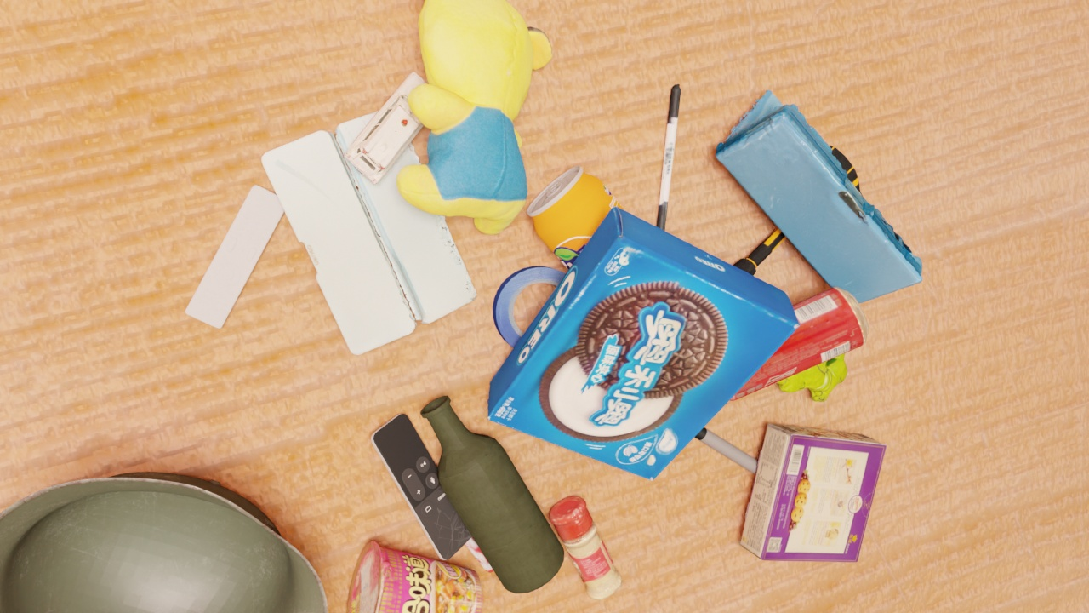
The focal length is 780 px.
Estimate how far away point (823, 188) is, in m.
0.756
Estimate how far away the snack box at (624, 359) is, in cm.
73.5
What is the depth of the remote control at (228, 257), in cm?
69.8
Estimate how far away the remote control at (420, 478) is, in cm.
76.0
